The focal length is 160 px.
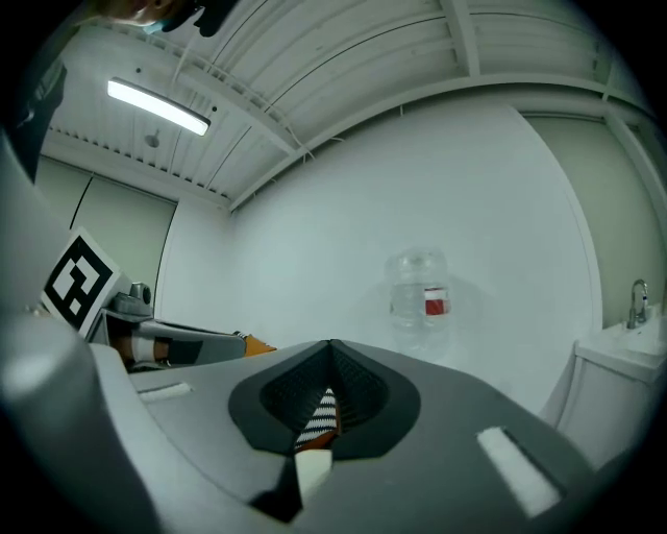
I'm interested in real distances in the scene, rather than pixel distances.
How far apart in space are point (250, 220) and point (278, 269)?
3.984 ft

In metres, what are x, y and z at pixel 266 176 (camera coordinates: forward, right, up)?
(1.909, -0.924, 1.206)

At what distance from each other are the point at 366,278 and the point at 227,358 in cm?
91.4

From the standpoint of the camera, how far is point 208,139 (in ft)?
4.38

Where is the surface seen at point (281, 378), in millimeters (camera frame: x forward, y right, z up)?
(62, -24, -53)

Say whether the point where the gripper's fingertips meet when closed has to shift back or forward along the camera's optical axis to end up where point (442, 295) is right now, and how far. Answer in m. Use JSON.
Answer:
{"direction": "forward", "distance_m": 0.404}

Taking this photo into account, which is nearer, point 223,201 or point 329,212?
point 329,212

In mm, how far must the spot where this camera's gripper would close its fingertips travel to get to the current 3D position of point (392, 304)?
593

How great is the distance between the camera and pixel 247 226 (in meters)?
2.21

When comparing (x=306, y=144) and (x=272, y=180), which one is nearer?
(x=306, y=144)

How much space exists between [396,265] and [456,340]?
0.51 m

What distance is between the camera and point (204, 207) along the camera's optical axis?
7.392ft

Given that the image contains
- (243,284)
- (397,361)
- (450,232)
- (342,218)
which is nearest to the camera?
(397,361)

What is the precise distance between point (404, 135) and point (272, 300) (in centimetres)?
191.4

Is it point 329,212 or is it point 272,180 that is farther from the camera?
point 272,180

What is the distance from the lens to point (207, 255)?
7.457 feet

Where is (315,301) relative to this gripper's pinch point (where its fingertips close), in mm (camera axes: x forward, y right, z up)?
(1074, -132, -237)

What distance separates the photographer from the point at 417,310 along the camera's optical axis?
0.53m

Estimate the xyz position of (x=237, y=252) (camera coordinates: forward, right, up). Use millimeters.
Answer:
(2238, -1509, 176)

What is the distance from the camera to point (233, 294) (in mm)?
2047

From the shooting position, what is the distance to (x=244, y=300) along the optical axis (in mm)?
1829

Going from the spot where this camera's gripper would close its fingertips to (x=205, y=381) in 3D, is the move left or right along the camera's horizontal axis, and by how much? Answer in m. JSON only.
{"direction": "left", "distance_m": 0.045}

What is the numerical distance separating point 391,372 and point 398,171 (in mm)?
1250

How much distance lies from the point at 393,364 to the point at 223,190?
10.975 feet

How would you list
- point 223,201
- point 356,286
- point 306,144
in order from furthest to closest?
point 223,201, point 306,144, point 356,286

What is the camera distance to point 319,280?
1201mm

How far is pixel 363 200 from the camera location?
1116 millimetres
